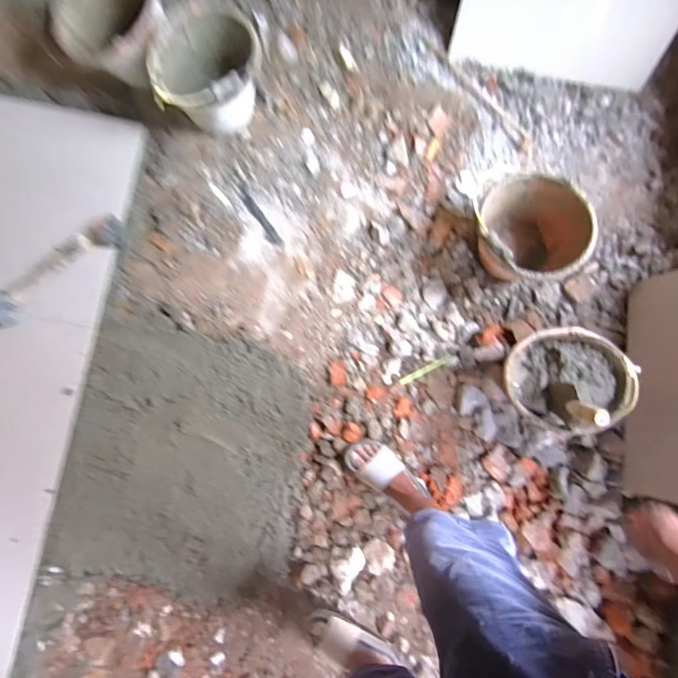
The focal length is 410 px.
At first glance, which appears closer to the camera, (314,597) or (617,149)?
(314,597)

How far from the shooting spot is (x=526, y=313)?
1201mm

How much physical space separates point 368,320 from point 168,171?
732 mm

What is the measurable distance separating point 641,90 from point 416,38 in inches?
28.31

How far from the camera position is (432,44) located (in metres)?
1.297

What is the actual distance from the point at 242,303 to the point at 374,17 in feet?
3.256

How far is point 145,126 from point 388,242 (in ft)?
2.556

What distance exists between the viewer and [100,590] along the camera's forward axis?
110.4 centimetres

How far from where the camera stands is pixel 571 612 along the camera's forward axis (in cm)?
107.4

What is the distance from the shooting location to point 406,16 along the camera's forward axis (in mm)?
1302

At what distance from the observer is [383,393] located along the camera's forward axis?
3.843 feet

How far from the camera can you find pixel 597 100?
1.301 m

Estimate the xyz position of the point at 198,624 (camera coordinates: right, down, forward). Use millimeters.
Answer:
(-376, 762, 1096)

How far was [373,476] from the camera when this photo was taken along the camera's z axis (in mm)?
1082

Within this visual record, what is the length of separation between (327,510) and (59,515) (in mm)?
698

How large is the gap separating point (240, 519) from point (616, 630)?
1.063 meters

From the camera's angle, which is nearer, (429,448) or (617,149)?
(429,448)

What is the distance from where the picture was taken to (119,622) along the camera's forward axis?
1.095 metres

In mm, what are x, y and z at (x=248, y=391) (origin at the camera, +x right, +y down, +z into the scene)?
(-249, 145, 1138)

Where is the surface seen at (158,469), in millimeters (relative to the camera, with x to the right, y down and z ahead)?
(-486, 350, 1106)
